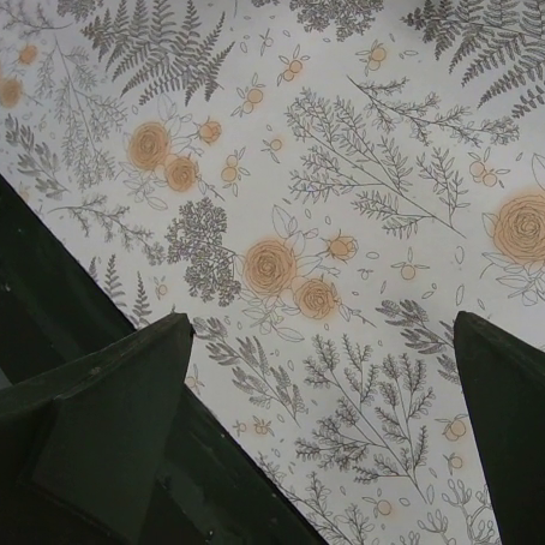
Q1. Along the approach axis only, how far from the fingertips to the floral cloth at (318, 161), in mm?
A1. approximately 182 mm

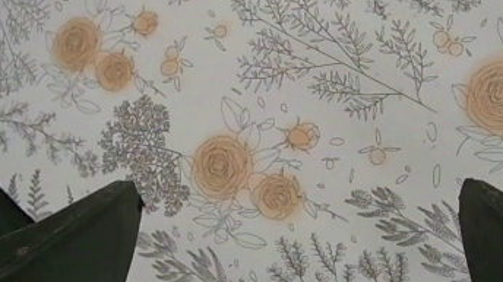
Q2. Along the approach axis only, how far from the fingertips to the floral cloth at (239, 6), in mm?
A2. approximately 215 mm

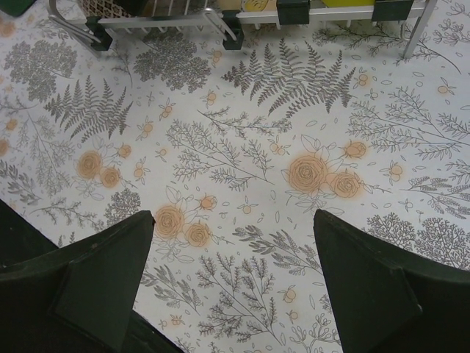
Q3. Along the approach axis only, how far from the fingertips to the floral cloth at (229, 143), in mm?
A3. approximately 173 mm

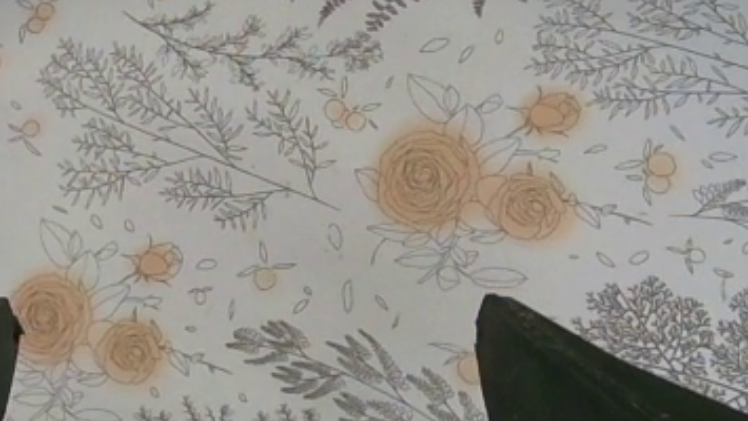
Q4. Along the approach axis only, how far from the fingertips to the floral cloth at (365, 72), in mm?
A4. approximately 189 mm

